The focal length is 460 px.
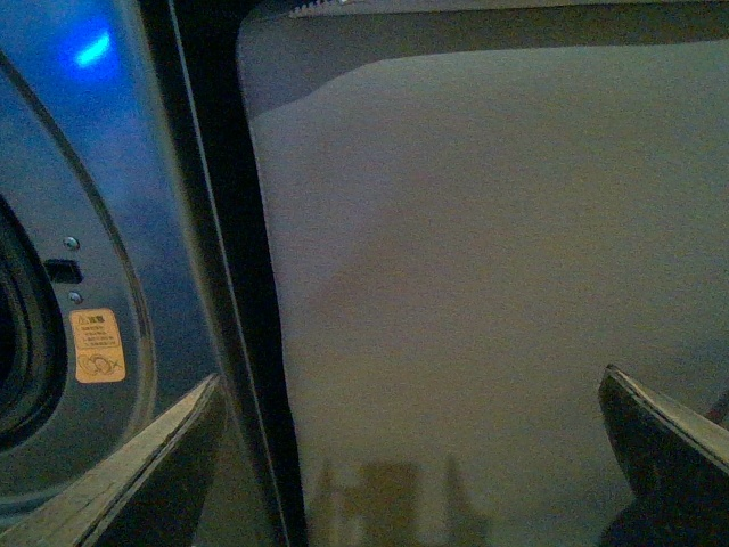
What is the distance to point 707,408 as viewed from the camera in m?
0.327

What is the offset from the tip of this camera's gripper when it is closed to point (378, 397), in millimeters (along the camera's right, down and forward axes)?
(2, 65, 235)

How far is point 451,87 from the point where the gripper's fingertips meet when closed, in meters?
0.171

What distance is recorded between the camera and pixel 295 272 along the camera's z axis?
28.5 centimetres

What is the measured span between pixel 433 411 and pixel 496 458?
0.075 m

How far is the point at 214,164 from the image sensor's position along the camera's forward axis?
0.254 m

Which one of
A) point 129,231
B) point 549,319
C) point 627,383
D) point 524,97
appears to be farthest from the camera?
point 549,319

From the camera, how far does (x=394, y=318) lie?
297 millimetres

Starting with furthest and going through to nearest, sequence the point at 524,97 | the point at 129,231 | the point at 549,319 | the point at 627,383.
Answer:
the point at 549,319 > the point at 129,231 > the point at 524,97 > the point at 627,383

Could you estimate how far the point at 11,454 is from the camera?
1.211 feet

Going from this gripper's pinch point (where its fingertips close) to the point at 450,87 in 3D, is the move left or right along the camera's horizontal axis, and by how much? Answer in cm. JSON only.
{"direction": "right", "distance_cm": 3.4}

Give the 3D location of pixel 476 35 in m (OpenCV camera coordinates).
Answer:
(0.052, -0.113, 0.209)

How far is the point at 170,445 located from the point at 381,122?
0.195 metres

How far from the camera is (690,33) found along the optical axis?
0.670 feet

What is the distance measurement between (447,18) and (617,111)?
0.314ft

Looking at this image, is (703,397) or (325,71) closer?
(325,71)

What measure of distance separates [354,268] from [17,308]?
22.4 cm

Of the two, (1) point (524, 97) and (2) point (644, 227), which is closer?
(1) point (524, 97)

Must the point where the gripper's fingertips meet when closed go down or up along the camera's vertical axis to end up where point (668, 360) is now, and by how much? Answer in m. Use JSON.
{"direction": "down", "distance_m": 0.033}

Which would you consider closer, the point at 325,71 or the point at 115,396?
the point at 325,71

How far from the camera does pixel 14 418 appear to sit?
347 millimetres

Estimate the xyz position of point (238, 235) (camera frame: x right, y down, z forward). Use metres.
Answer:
(-0.079, -0.027, 0.285)

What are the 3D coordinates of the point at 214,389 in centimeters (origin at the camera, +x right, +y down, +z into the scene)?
(-3.0, 2.2, 9.2)

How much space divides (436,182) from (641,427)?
179mm

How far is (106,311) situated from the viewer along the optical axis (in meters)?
0.289

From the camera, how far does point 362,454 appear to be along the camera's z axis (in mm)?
372
